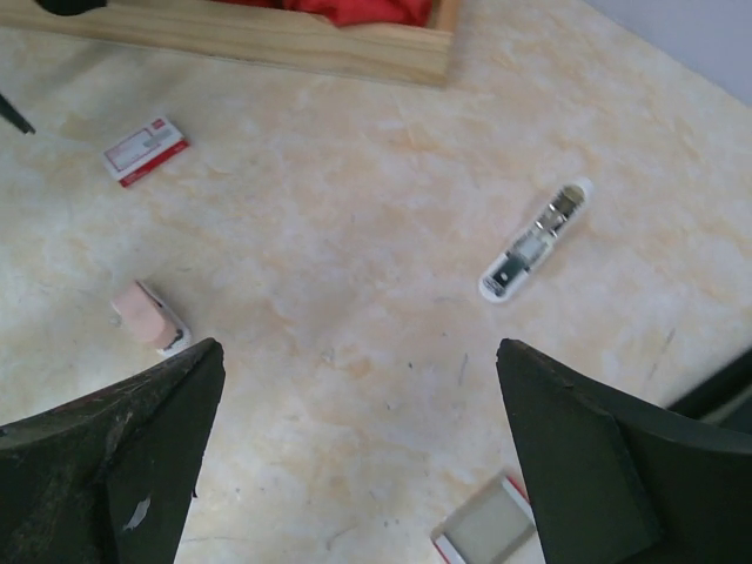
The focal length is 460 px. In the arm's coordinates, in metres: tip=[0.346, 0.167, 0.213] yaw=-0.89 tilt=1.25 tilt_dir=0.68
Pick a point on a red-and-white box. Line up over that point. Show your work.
Red-and-white box: at (158, 141)
Where the gripper would land: (368, 416)
Offset right in the image ≈ -0.187 m
Offset up in the image ≈ 0.231 m
Image right, in the arm's axes = (cos(yaw), sin(yaw)) = (cos(-0.89), sin(-0.89)) = (0.629, -0.777)
Image up, in the arm's axes = (-sin(yaw), cos(yaw)) = (0.777, 0.629)
Move = offset right × image right + offset up × image up = -0.187 × (0.629, -0.777) + 0.231 × (0.777, 0.629) = (0.062, 0.291) m
Target = tip + move = (0.346, 0.167) + (0.062, 0.291) = (0.408, 0.458) m
Length of the move = √(0.062² + 0.291²) = 0.298 m
Lined up before the move (within 0.02 m)? 0.298 ≥ 0.02, so no
